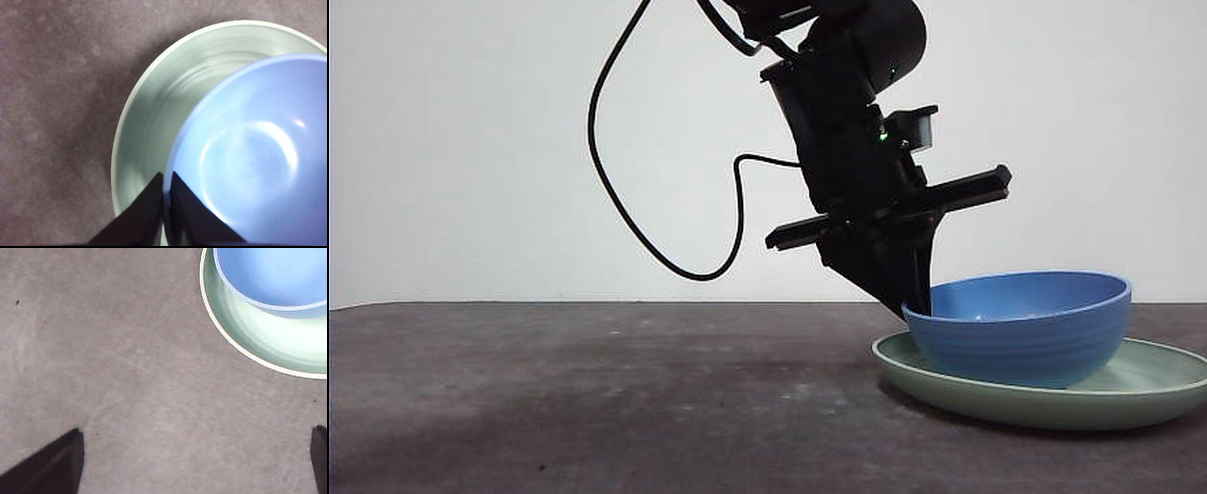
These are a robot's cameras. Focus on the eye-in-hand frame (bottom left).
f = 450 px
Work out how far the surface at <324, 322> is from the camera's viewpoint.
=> roughly 13.2 inches
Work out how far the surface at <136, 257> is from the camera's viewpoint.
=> roughly 16.6 inches
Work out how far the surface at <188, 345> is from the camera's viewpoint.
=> roughly 14.6 inches
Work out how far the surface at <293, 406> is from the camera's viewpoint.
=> roughly 12.9 inches
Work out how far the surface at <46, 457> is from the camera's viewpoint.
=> roughly 4.2 inches
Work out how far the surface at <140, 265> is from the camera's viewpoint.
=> roughly 16.4 inches
